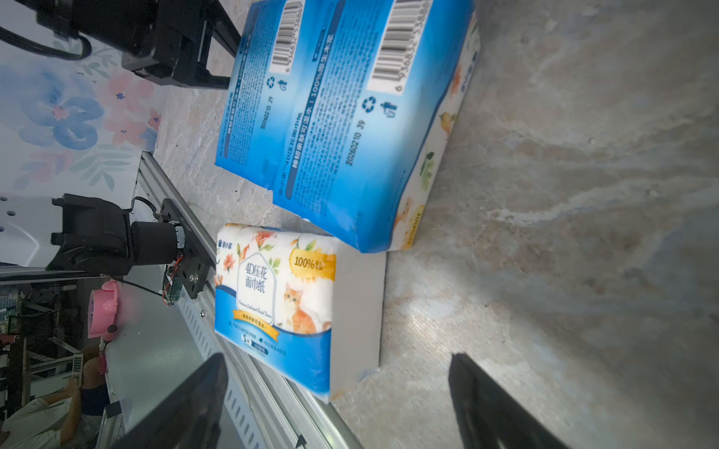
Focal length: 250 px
Prompt: Approach-axis distance from fingertips to the white-and-blue tissue pack at (350, 73), please. Give it in centimetres.
Response: 9.6 centimetres.

Prompt: To aim at the white-and-blue tissue pack at (350, 73), where should the TCP go, across and up or down, in centimetres?
Response: Right 0.2 centimetres, up 9.5 centimetres.

